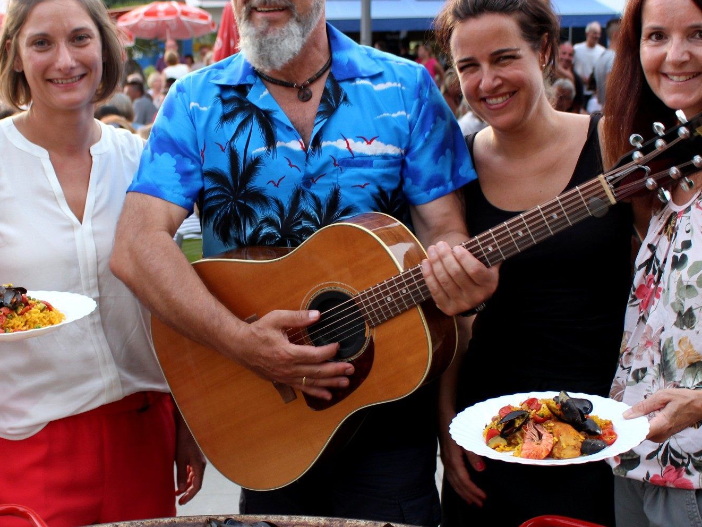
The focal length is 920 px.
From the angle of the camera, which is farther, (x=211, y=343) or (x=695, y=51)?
(x=211, y=343)

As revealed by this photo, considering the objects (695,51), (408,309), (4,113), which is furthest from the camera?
(4,113)

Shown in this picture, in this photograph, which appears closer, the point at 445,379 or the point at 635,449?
the point at 635,449

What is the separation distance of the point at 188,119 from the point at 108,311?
2.05ft

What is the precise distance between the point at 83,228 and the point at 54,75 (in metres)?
0.45

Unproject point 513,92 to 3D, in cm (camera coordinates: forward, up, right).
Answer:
(258, 48, 45)

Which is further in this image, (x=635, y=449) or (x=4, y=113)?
(x=4, y=113)

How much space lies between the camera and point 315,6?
8.85 ft

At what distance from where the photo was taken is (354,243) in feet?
8.45

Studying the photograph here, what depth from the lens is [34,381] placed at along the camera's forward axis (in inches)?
103

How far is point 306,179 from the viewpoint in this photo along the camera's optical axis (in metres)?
2.68

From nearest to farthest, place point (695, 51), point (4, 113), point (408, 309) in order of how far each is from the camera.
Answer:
point (695, 51) < point (408, 309) < point (4, 113)

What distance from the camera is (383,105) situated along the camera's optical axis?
269 centimetres

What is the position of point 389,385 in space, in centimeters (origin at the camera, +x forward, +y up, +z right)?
(254, -34, 11)

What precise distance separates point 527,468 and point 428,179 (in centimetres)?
87

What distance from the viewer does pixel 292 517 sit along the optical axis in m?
2.18

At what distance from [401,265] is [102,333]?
908 millimetres

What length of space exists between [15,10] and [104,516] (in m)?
1.52

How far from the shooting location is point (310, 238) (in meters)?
2.63

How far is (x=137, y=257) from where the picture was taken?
8.48 feet

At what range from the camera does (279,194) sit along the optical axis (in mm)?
2694

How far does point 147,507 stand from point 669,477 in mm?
1503

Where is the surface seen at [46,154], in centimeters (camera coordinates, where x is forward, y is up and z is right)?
(269, 32, -91)
